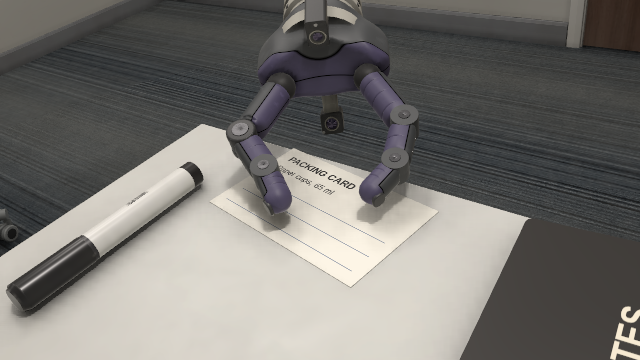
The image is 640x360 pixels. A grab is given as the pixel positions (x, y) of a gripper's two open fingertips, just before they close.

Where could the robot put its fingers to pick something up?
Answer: [[87, 226], [141, 256]]

